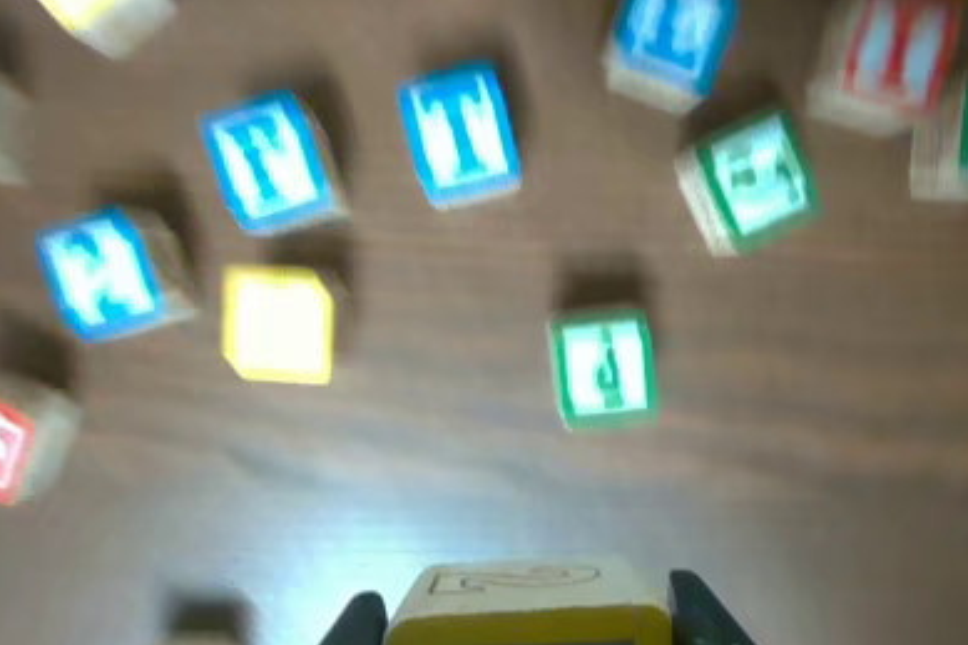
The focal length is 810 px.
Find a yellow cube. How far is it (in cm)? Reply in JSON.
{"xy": [277, 297], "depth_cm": 24.9}
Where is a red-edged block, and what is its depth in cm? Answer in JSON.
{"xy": [907, 21], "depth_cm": 24.1}
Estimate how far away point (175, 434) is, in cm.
28.5
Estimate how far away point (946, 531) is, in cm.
28.7
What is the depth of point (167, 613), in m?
0.29
